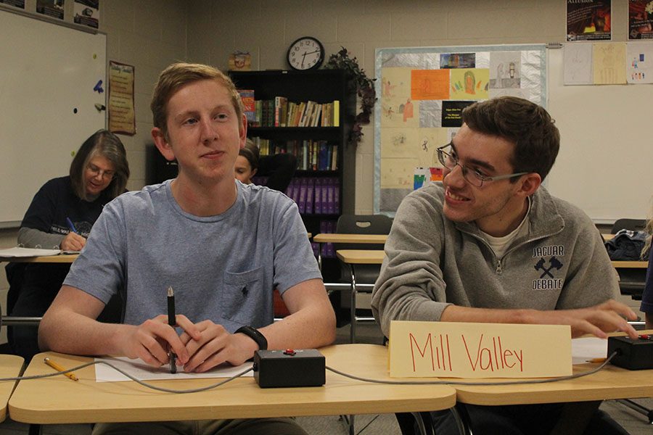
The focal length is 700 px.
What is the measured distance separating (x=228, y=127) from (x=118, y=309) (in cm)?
89

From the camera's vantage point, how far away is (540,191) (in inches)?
67.0

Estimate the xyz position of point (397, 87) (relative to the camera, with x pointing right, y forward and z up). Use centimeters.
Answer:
(60, 588, 110)

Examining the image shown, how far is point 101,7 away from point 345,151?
2.22 meters

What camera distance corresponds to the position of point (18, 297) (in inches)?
125

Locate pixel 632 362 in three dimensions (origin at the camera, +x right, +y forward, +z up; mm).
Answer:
(548, 1246, -259)

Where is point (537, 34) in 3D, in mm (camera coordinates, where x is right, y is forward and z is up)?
(1724, 5688, 1498)

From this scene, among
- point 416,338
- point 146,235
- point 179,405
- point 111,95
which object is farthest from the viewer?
point 111,95

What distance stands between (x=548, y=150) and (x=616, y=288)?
354mm

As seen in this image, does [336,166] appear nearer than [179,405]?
No

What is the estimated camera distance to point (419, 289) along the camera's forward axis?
147 cm

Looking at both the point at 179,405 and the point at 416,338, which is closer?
the point at 179,405

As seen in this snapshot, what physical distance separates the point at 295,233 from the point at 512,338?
57 cm

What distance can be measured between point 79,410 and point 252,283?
0.64 m

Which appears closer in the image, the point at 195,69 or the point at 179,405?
the point at 179,405

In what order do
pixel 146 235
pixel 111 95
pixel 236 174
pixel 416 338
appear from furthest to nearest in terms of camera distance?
pixel 111 95
pixel 236 174
pixel 146 235
pixel 416 338

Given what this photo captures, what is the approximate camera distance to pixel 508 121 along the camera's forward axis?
5.05 ft

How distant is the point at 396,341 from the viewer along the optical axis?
3.94 feet

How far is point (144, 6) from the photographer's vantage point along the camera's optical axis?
18.2ft

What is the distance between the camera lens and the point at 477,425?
1384mm

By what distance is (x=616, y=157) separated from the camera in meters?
5.57

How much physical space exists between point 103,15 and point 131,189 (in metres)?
1.31

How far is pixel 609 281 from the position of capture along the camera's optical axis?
1.60 m
